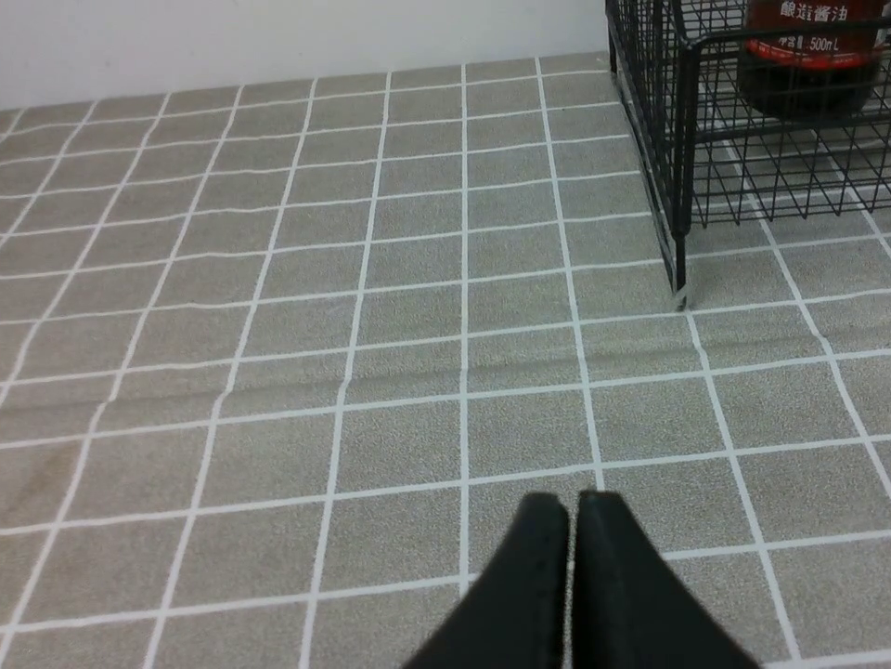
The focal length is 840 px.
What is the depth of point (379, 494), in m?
0.294
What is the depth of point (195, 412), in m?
0.333
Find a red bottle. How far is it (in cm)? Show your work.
Pixel: (807, 72)
Endpoints: (739, 59), (880, 59)
Span in pixels = 880 − 739 = 141 px
Real span ≈ 6.2 cm
Depth = focal length × real span / span in pixels = 840 × 6.2 / 141 = 36.9 cm
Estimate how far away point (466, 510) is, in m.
0.287
